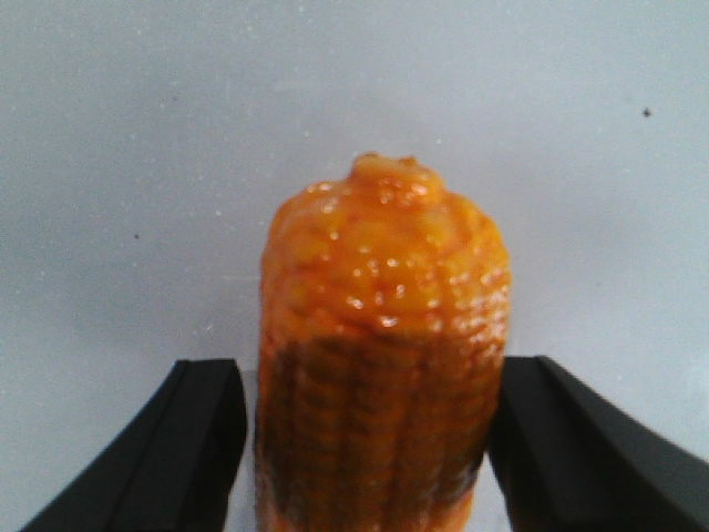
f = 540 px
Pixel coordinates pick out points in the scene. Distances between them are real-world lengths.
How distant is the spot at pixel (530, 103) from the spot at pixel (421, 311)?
Best guess: 2.4 inches.
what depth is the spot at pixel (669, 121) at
The spot at pixel (669, 121) sits about 4.8 inches away.
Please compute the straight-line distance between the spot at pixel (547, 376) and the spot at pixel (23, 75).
Somewhere around 4.9 inches.
